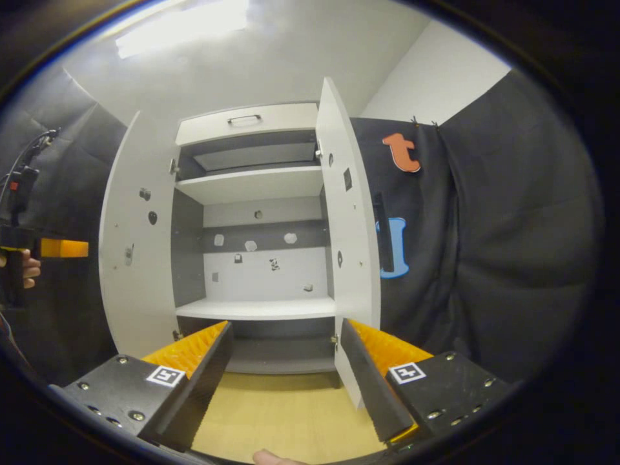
less depth (the shoe cabinet at x=252, y=184 vs the surface at x=295, y=203) ... shoe cabinet at x=252, y=184
range the drawer at x=246, y=121 to the surface at x=157, y=183 (cm) ... 34
measured depth of the drawer at x=246, y=121 (cm) ... 54
direct distance the shoe cabinet at x=252, y=184–the surface at x=148, y=157 (cm) ... 35
range to the surface at x=256, y=181 (cm) ... 62
dist the surface at x=256, y=181 to the surface at x=389, y=285 (cm) ... 77
